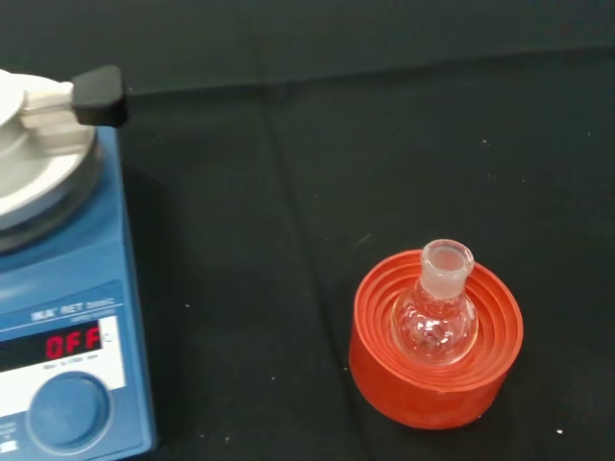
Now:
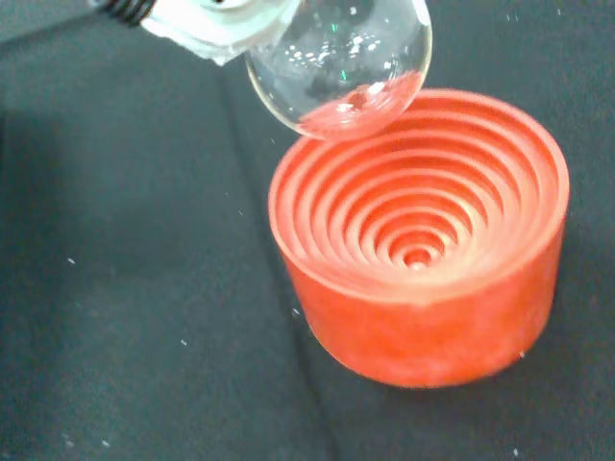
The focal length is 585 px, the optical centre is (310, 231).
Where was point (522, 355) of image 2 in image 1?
[479, 417]
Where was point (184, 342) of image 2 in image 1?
[272, 377]
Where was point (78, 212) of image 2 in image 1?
[188, 266]
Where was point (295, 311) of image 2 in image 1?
[345, 369]
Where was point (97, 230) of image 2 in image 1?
[204, 284]
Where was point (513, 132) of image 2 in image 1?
[496, 291]
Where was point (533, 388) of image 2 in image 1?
[483, 437]
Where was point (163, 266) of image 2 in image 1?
[255, 320]
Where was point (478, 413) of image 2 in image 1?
[452, 448]
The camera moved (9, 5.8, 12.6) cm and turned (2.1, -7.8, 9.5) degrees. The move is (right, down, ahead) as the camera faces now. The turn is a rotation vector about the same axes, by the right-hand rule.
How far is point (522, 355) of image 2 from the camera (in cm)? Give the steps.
In image 1: (479, 417)
Lens distortion: small
Corrected for the turn = (479, 417) rotated by (-2.1, 7.8, -9.5) degrees = (605, 412)
Shift in x = 605 - 522 = 83 px
Pixels from centre = 605 - 310 = 295 px
Depth = (focal length * move right - pixels from centre * move ahead) / shift = (585 * 9 - 295 * 12.6) / 83 = (5265 - 3717) / 83 = 1548 / 83 = 18.7 cm
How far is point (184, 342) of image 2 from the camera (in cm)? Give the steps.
In image 1: (272, 377)
Lens distortion: small
Corrected for the turn = (272, 377) rotated by (-2.1, 7.8, -9.5) degrees = (378, 398)
Shift in x = 378 - 184 = 194 px
Pixels from centre = 378 - 310 = 68 px
Depth = (focal length * move right - pixels from centre * move ahead) / shift = (585 * 9 - 68 * 12.6) / 194 = (5265 - 856.8) / 194 = 4408.2 / 194 = 22.7 cm
